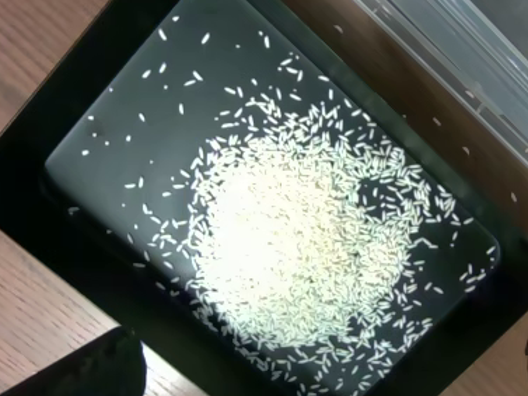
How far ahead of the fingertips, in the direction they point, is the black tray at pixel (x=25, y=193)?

Roughly 162 millimeters.

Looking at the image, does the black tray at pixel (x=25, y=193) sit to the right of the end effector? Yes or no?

No

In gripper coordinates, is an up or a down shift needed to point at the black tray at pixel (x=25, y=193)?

Down.

